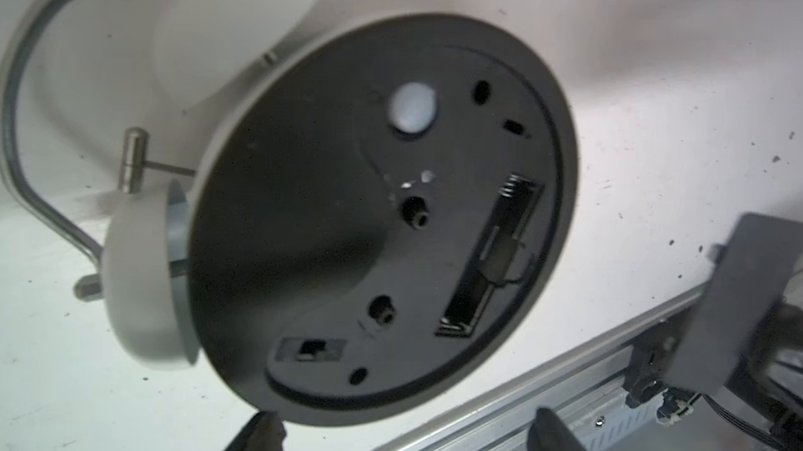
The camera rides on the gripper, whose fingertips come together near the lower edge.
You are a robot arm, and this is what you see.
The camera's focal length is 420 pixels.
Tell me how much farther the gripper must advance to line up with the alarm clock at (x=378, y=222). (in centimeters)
3.4

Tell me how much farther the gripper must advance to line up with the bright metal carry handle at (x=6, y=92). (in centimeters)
4.7

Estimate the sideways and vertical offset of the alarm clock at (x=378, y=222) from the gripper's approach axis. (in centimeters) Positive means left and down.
[0.8, -3.0]

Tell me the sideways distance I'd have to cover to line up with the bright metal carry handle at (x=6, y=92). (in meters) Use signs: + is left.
0.105

